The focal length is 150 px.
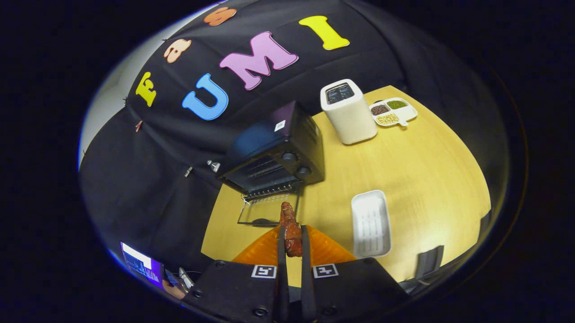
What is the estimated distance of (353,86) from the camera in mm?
359

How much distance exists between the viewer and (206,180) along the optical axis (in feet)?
3.565

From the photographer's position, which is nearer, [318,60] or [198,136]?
[318,60]

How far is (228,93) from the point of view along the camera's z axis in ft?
2.236

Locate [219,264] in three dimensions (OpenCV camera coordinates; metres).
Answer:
(-0.044, 0.068, 0.062)

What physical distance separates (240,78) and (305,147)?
0.633m

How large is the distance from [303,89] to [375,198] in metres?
0.674

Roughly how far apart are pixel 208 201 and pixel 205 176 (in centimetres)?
23.8

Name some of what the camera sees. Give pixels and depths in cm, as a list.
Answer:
- open toaster oven (274, 152): 32.9 cm

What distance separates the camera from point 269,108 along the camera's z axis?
760 mm

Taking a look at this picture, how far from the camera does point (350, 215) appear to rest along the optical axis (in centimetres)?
30.3

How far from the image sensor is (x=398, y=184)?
10.60 inches

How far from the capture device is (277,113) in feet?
1.476

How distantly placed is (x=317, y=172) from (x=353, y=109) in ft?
0.711

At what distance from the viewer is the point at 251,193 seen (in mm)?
535

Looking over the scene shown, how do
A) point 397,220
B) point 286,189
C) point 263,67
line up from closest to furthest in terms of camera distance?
point 397,220, point 286,189, point 263,67

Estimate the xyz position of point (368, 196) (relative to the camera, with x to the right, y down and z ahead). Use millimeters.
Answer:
(174, 75, 298)

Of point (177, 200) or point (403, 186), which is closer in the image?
point (403, 186)
